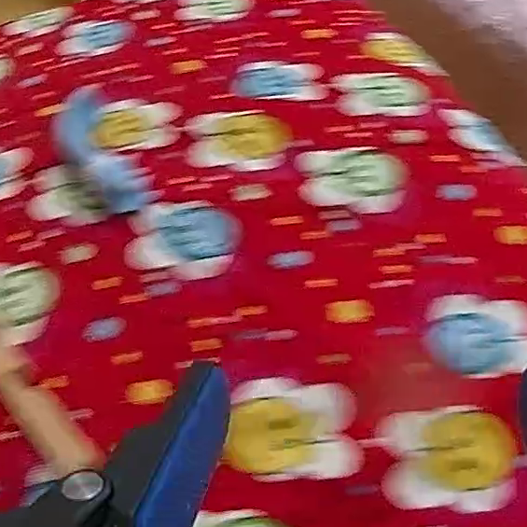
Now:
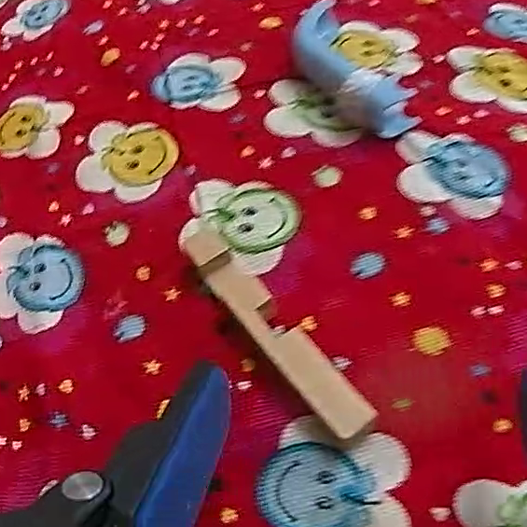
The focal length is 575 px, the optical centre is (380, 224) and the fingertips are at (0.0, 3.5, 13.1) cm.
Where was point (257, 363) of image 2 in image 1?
[16, 418]
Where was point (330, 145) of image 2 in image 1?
[83, 224]
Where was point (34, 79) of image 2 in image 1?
out of view
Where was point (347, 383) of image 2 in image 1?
[71, 432]
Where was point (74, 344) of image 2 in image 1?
out of view
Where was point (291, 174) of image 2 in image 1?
[51, 253]
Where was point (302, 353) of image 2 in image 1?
[47, 408]
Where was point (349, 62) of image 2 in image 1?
[92, 149]
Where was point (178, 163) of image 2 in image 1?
out of view
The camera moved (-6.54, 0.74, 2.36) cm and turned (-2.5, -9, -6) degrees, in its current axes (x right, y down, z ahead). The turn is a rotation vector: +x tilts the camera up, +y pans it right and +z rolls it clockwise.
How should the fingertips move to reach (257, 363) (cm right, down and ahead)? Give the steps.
In image 1: (16, 418)
Lens distortion: too large to triangulate
Depth ≈ 15.0 cm
Right of the camera ≈ -3.3 cm
Down from the camera ≈ 3.8 cm
Offset = (right, down, depth) − fingertips = (-3.3, 3.8, 15.0) − (0.0, 3.5, 13.1) = (-3.3, 0.3, 1.9) cm
Would the fingertips close on that exact spot? no
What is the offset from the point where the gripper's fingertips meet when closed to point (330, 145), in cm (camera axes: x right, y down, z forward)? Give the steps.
In image 1: (83, 224)
Lens distortion: too large to triangulate
Depth ≈ 19.9 cm
Right of the camera = (x − centre x) × depth / focal length = (330 − 380) × 19.9 / 575 = -1.7 cm
Down from the camera = (y − centre y) × depth / focal length = (145 − 224) × 19.9 / 575 = -2.7 cm
Offset = (right, down, depth) − fingertips = (-1.7, -2.7, 19.9) − (0.0, 3.5, 13.1) = (-1.7, -6.2, 6.8) cm
Would the fingertips close on that exact spot? no
